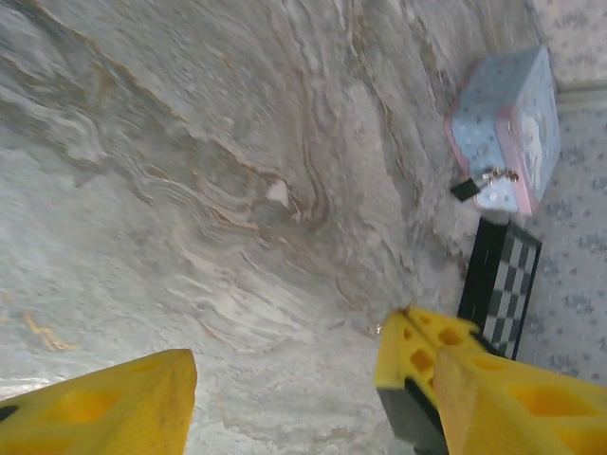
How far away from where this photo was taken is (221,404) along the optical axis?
0.276 m

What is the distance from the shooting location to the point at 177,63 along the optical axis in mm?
218

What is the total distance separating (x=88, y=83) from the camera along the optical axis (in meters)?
0.189

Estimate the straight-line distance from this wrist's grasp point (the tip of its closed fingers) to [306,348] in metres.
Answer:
0.250

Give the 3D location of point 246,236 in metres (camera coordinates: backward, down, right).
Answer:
(-0.270, 0.006, -0.045)

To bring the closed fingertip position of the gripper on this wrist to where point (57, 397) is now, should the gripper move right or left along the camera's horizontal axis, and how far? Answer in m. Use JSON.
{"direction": "left", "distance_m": 0.047}

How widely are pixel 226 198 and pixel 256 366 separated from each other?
137 millimetres

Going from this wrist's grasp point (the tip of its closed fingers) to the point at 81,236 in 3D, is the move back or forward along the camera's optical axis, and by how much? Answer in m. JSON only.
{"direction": "forward", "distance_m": 0.104}

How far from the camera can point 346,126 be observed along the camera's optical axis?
0.324m

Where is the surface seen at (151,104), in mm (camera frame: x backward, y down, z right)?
(-211, -71, -90)

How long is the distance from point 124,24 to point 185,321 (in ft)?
0.587

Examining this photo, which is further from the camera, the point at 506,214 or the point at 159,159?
the point at 506,214

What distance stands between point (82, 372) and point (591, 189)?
85.9 cm

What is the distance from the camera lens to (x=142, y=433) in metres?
0.066

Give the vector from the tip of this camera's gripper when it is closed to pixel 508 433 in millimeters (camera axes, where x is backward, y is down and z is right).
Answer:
(33, -2, 31)

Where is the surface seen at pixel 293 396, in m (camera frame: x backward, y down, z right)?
(-0.329, 0.150, -0.013)

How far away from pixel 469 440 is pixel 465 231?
486mm

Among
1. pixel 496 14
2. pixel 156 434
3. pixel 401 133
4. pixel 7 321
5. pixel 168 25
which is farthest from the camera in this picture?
pixel 496 14

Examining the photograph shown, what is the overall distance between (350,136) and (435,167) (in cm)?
15.9

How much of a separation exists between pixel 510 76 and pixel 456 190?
13.9cm

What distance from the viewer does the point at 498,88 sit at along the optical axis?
1.354ft

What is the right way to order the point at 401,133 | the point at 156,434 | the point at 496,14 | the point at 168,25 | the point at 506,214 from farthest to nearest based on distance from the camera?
the point at 506,214, the point at 496,14, the point at 401,133, the point at 168,25, the point at 156,434

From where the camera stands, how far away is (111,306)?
0.213 meters

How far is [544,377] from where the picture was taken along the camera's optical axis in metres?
0.071

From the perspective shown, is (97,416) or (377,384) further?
(377,384)

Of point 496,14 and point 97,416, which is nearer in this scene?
point 97,416

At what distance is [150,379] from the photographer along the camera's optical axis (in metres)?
0.073
